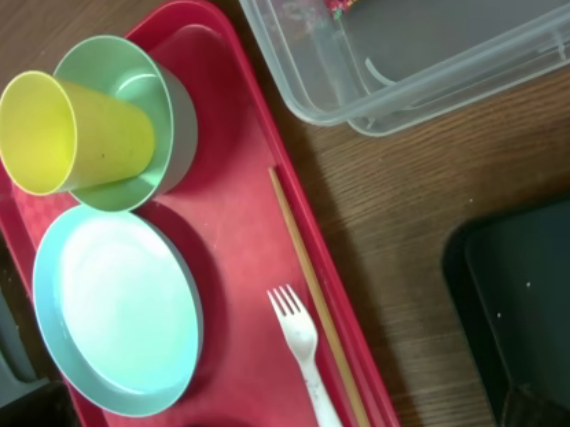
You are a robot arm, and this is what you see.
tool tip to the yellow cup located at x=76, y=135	23 cm
